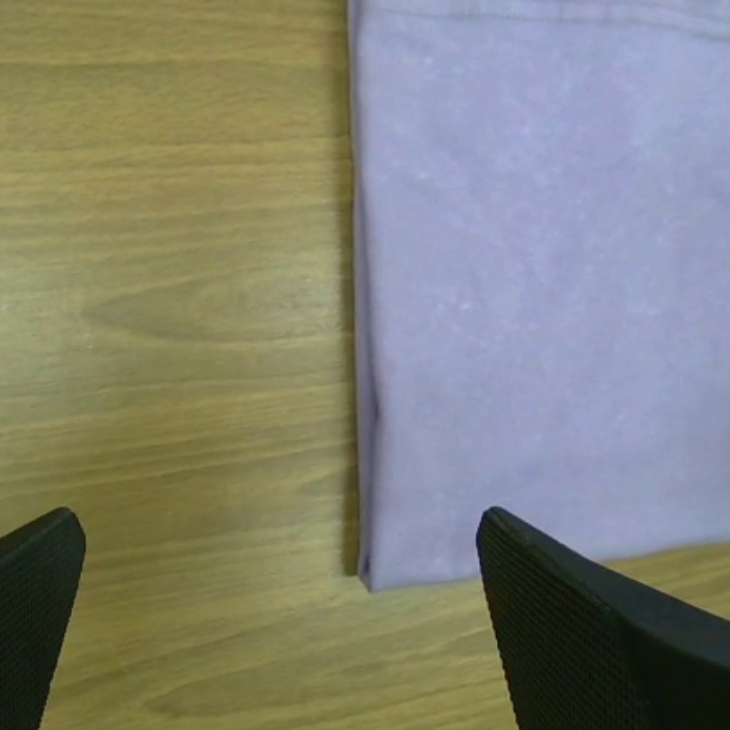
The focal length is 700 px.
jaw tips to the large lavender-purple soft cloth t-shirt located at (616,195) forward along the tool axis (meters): 0.173
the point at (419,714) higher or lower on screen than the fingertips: lower
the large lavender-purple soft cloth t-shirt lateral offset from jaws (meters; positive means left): -0.132
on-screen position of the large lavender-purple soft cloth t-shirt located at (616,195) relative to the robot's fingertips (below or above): above
